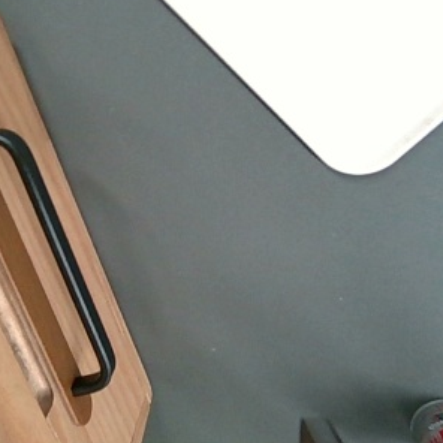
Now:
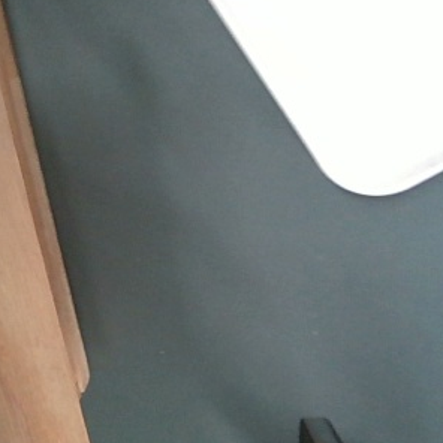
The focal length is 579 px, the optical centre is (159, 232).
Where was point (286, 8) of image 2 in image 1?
[270, 41]
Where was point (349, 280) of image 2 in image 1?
[360, 247]
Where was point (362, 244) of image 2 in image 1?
[365, 215]
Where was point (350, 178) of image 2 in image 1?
[346, 164]
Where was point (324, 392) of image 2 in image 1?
[357, 348]
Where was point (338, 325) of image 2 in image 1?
[358, 287]
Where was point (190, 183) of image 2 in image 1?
[214, 196]
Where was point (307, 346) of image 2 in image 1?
[336, 311]
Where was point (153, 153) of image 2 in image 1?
[178, 178]
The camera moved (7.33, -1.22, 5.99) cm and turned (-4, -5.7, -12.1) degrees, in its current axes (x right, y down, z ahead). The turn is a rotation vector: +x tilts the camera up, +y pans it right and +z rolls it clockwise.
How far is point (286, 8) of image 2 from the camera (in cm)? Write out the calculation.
Match in image 1: (270, 41)
Lens distortion: small
Without the rotation = (270, 41) rotated by (4, 5.7, 12.1) degrees = (379, 25)
Parallax in x = 379 - 286 = 93 px
Pixels from centre = 379 - 159 = 220 px
Depth = (focal length · move right - pixels from centre · move ahead) / parallax = (579 · 7.33 - 220 · 5.99) / 93 = (4244.07 - 1317.8) / 93 = 2926.27 / 93 = 31.5 cm
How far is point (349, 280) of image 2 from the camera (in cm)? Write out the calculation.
Match in image 1: (360, 247)
Lens distortion: small
Without the rotation = (360, 247) rotated by (4, 5.7, 12.1) degrees = (422, 256)
Parallax in x = 422 - 349 = 73 px
Pixels from centre = 422 - 159 = 263 px
Depth = (focal length · move right - pixels from centre · move ahead) / parallax = (579 · 7.33 - 263 · 5.99) / 73 = (4244.07 - 1575.37) / 73 = 2668.7 / 73 = 36.6 cm
